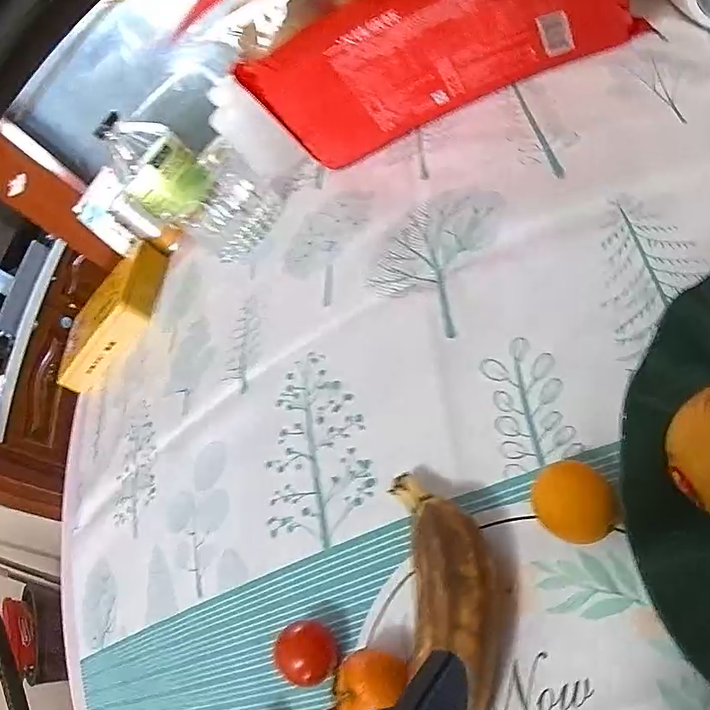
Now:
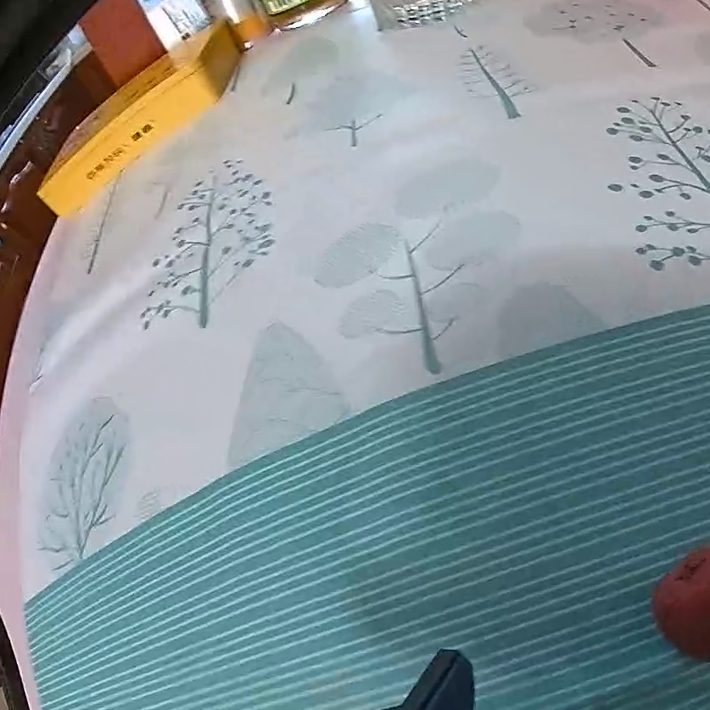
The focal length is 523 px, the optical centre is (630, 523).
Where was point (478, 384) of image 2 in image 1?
[210, 608]
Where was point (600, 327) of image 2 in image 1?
[247, 580]
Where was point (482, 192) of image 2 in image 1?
[219, 471]
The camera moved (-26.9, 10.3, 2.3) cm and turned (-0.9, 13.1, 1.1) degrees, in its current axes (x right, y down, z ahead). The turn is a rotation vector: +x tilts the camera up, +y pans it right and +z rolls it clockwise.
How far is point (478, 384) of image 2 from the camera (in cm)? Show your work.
Same point in image 1: (210, 608)
Lens distortion: too large to triangulate
Depth ≈ 16.2 cm
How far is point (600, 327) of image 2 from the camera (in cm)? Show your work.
Same point in image 1: (247, 580)
Lens distortion: too large to triangulate
Depth ≈ 16.9 cm
